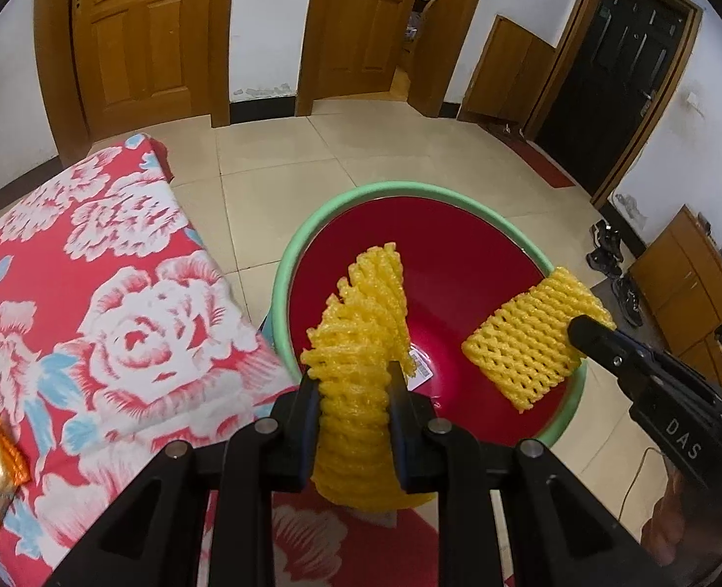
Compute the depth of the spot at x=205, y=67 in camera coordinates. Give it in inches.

Approx. 42.7 in.

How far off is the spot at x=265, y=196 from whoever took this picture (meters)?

Approx. 1.011 m.

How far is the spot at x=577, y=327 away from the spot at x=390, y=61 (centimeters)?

Approx. 227.9 cm.

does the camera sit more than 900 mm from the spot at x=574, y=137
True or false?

True.

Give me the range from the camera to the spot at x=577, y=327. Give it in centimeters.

Approx. 13.6 cm.

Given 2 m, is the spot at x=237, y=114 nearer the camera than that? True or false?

True.

